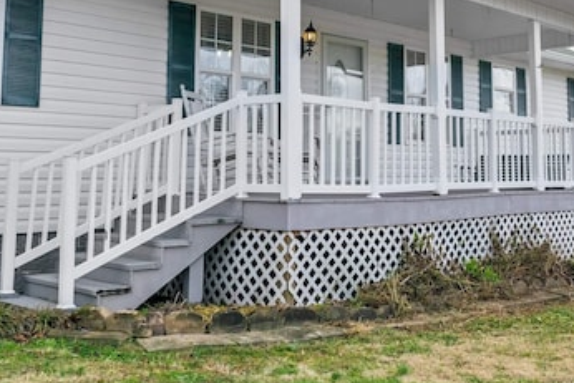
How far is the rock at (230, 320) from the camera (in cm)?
533.2
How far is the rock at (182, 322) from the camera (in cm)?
520.3
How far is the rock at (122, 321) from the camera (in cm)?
504.1
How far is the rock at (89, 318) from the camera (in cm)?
507.0
